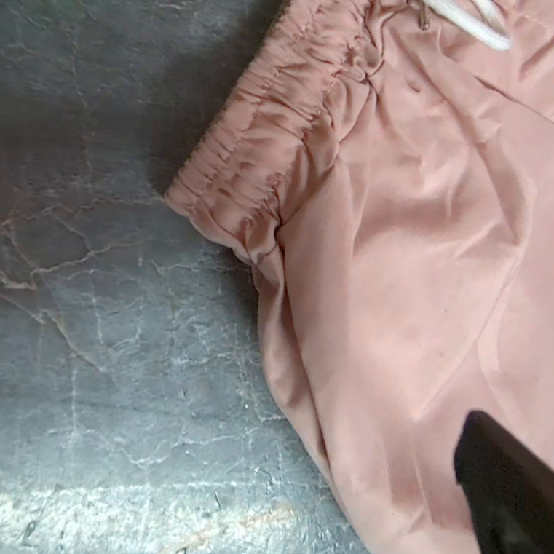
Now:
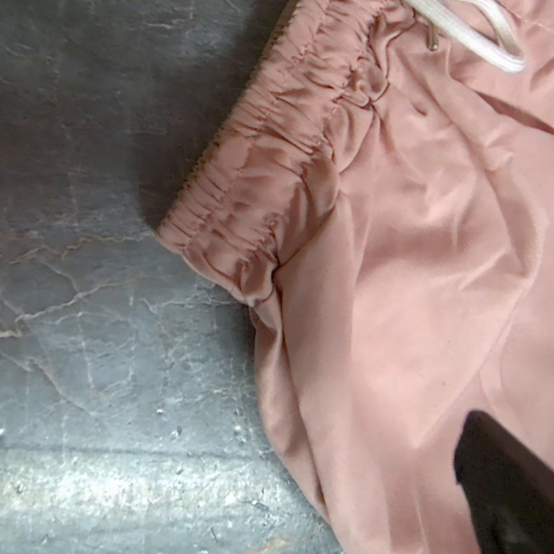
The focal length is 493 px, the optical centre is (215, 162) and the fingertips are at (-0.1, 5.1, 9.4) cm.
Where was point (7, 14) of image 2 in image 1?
out of view
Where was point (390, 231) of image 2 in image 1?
[387, 202]
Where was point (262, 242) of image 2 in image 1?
[265, 201]
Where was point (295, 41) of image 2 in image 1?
[296, 20]
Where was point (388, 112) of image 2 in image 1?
[383, 87]
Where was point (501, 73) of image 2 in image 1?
[489, 53]
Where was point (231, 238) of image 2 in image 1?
[236, 196]
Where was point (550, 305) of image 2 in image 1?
[546, 289]
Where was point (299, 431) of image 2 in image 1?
[301, 381]
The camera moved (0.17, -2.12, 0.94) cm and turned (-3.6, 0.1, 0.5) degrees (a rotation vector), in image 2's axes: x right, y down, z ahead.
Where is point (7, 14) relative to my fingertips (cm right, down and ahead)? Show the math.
Same point in image 1: out of view, so can't triangulate
Depth by eye ~ 15.0 cm
Right of the camera ~ -6.3 cm
Down from the camera ~ -4.2 cm
From the fingertips = (right, down, depth) - fingertips = (-6.3, -4.2, 15.0) - (-0.1, 5.1, 9.4) = (-6.2, -9.3, 5.6) cm
Between the fingers? no
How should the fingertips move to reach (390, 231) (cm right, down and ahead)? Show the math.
Same point in image 1: (387, 202)
Lens distortion: small
Without the rotation = (387, 202) rotated by (3.6, -0.1, -0.5) degrees = (386, 169)
Disparity in y = 169 - 231 = -62 px
Pixels from centre = 169 - 162 = 7 px
Depth = (focal length * move down - pixels from centre * move ahead) / disparity = (493 * (-2.12) - 7 * 0.94) / (-62) = (-1045.16 - 6.58) / (-62) = -1051.74 / (-62) = 17.0 cm
Right of the camera ~ 6.1 cm
Down from the camera ~ 2.2 cm
From the fingertips = (right, down, depth) - fingertips = (6.1, 2.2, 17.0) - (-0.1, 5.1, 9.4) = (6.2, -2.9, 7.6) cm
Between the fingers? no
